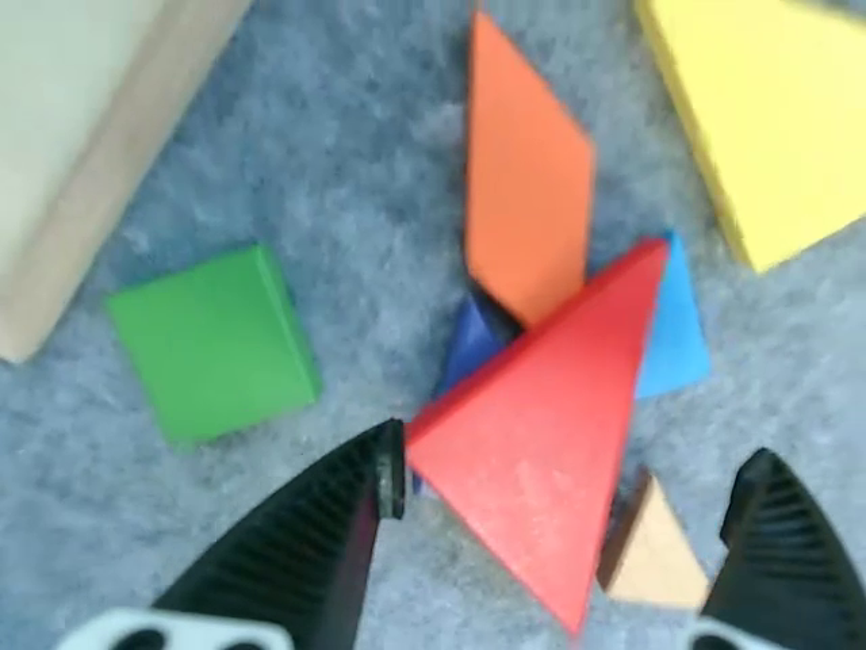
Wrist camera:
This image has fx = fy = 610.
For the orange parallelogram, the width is 0.025 m.
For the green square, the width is 0.035 m.
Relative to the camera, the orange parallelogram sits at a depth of 0.123 m.
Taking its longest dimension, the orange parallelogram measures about 0.052 m.
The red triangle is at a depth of 0.130 m.
